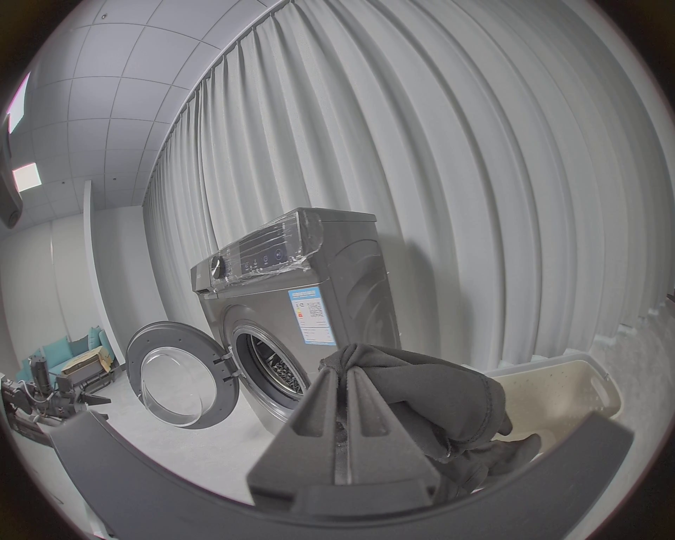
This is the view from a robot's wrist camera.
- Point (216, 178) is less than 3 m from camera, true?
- Yes.
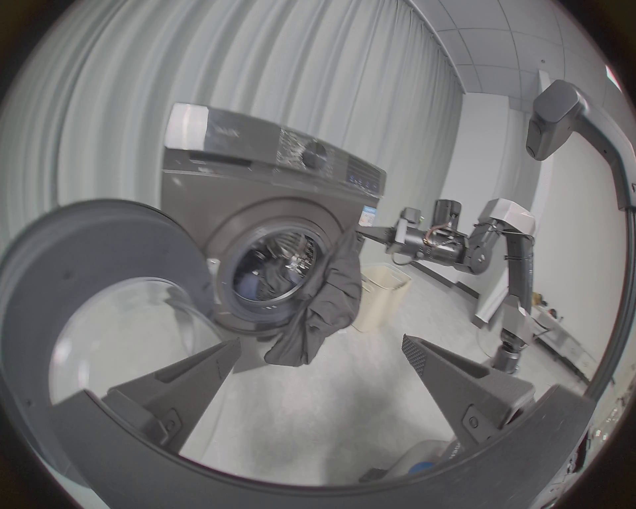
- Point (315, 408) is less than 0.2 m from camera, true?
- No.
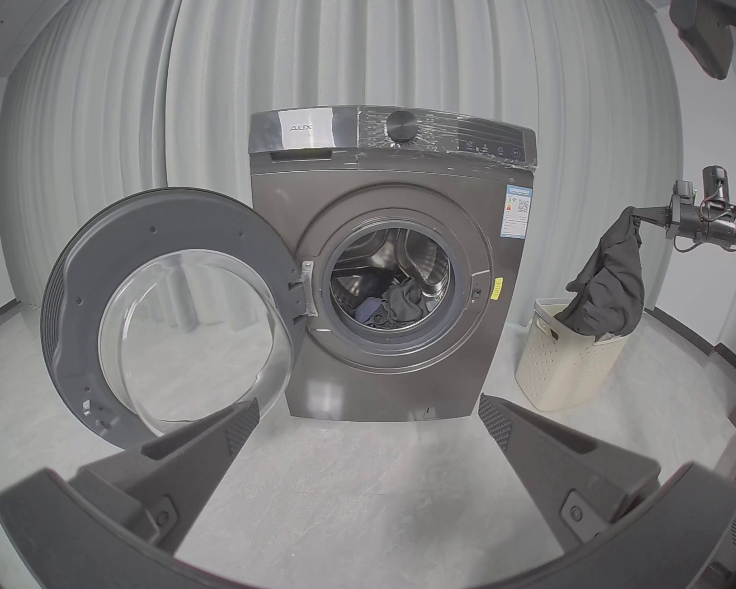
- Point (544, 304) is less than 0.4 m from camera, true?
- No.
